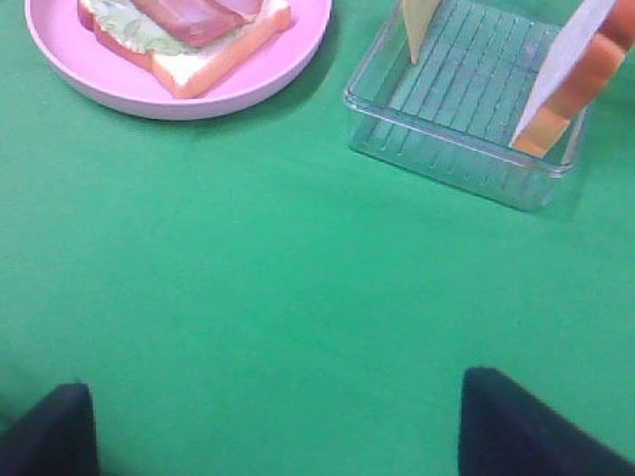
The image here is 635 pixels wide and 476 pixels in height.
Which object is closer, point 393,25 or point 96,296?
point 96,296

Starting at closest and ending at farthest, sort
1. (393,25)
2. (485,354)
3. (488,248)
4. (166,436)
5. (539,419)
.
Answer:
1. (539,419)
2. (166,436)
3. (485,354)
4. (488,248)
5. (393,25)

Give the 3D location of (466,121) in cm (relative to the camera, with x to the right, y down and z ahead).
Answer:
(9.6, -7.6, 47.3)

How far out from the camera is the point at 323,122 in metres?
0.466

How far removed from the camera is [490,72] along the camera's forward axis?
1.644 feet

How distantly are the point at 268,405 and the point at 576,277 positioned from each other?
7.40 inches

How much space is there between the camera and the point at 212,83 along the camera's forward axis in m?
0.471

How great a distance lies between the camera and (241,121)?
462mm

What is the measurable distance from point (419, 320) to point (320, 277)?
0.059 m

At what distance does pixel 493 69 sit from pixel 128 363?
315 mm

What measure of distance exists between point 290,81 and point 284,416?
0.727 feet

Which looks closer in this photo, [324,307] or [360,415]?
[360,415]

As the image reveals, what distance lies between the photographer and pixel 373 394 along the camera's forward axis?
1.197 ft

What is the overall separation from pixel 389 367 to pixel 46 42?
0.303 m

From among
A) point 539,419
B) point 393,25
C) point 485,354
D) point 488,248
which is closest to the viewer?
point 539,419

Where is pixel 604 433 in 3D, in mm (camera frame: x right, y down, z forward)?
(139, 96, 363)

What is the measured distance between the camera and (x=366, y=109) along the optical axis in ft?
1.368

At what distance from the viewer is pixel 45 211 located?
41.3 centimetres

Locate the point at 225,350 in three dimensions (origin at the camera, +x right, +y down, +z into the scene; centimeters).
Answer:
(-4.8, 5.9, 37.2)

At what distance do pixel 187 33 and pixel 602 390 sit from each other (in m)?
0.318

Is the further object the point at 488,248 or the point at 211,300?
the point at 488,248

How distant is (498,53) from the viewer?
0.513 metres

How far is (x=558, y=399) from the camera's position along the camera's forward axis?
0.372m
